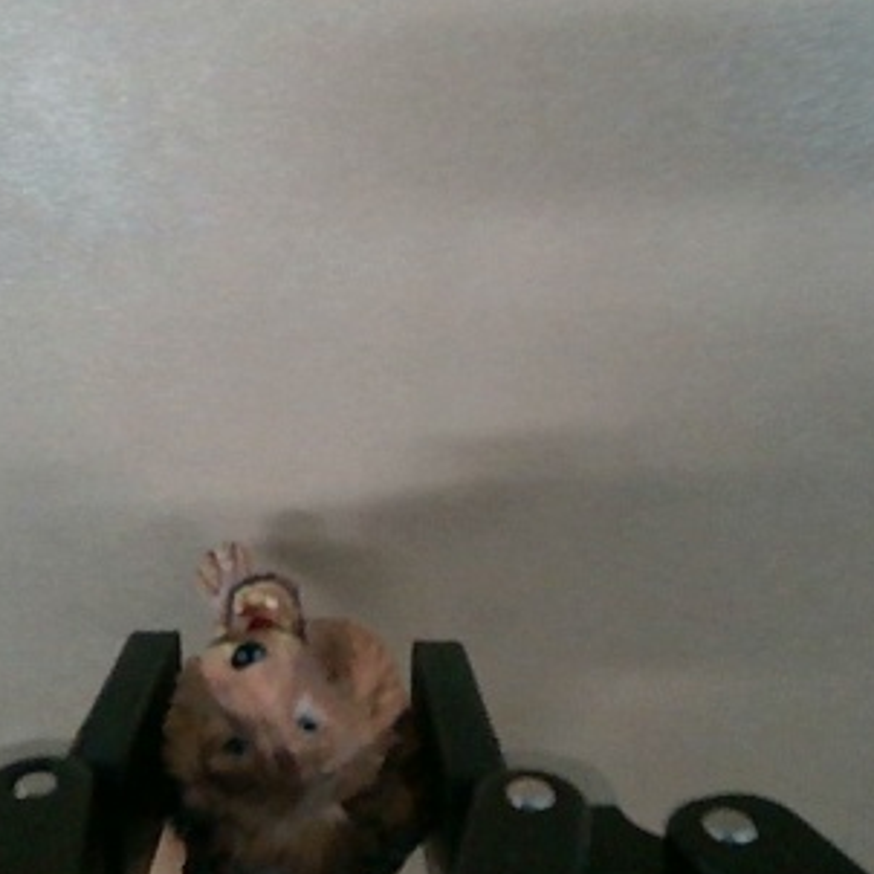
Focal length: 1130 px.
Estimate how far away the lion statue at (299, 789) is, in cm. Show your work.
Physical span: about 3.1 cm
Edge pixels: (165, 770), (426, 808)
Span in pixels = sqrt((426 - 165)^2 + (808 - 770)^2) = 264 px
Depth = focal length * physical span / span in pixels = 1130 * 3.1 / 264 = 13.3 cm
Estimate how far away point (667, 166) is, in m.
0.189
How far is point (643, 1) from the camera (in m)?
0.184
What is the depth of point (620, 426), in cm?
19.8
